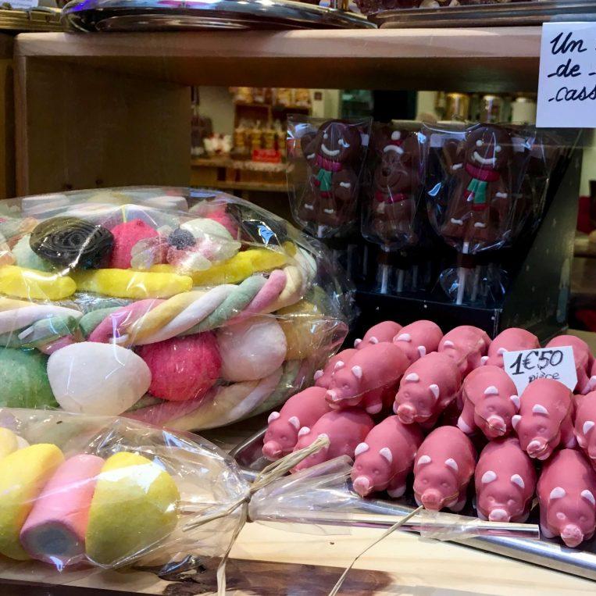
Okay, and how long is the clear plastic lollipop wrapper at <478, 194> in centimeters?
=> 15.9 cm
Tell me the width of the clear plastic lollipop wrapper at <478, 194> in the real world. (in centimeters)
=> 9.5 cm
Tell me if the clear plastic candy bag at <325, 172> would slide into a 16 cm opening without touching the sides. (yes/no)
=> yes
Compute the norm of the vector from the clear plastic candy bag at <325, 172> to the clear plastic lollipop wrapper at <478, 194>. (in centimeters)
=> 14.9 cm
